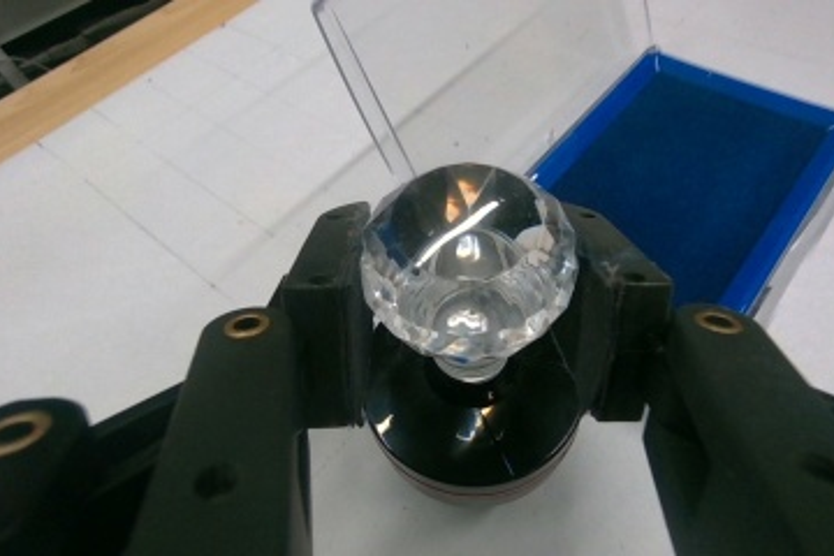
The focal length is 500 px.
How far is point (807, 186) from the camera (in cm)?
16.9
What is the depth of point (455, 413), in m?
0.101
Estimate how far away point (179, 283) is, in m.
0.193
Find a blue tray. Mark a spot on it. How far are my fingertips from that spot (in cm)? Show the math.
Where the fingertips would meet: pixel (453, 256), depth: about 10.8 cm
Blue tray: pixel (703, 156), depth: about 18.2 cm
Forward = object depth - fingertip depth = 18.2 - 10.8 = 7.4 cm
Right of the fingertips: about 9.4 cm
Down from the fingertips: about -4.0 cm
Total distance = sqrt(forward^2 + right^2 + down^2) = sqrt(7.4^2 + 9.4^2 + (-4.0)^2) = 12.6 cm
